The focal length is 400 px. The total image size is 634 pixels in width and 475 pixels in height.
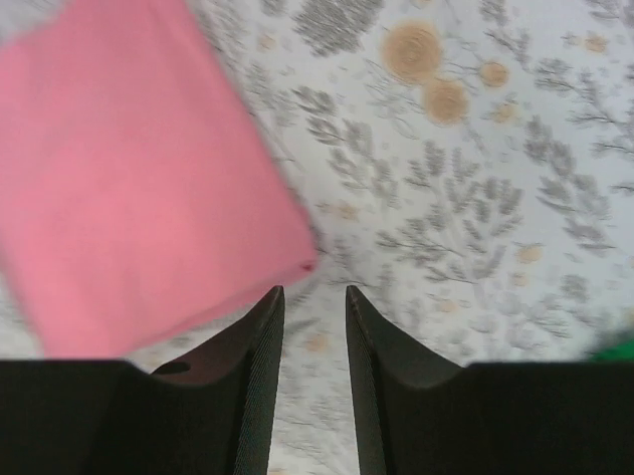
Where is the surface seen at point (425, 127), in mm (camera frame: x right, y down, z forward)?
(75, -77, 274)

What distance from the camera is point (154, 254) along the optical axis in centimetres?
27.0

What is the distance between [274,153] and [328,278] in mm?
97

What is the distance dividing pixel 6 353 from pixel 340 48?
1.089ft

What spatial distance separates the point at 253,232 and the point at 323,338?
0.300 feet

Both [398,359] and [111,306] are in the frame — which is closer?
[398,359]

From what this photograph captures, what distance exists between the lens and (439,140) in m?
0.274

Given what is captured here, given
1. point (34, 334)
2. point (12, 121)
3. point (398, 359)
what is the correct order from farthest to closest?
point (34, 334), point (12, 121), point (398, 359)

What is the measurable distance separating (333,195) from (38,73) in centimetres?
21.7

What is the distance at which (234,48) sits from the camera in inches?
10.97

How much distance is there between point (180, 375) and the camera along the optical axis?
0.070 meters

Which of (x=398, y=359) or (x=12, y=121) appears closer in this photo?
(x=398, y=359)

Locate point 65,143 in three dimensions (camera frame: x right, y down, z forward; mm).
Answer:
(-170, -64, 266)

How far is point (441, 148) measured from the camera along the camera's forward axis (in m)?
0.274

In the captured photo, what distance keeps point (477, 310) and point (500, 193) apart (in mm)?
84

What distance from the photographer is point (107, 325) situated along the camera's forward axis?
27.7 centimetres

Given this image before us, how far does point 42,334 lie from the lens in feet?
0.928

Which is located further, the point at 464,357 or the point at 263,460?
the point at 464,357

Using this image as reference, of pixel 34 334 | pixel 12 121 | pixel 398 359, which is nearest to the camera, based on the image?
pixel 398 359

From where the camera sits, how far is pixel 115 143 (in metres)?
0.267

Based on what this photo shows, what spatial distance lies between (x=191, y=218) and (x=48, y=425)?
9.77 inches

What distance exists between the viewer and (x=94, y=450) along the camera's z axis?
0.100ft

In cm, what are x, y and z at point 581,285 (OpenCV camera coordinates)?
(18.5, 3.4, 27.3)
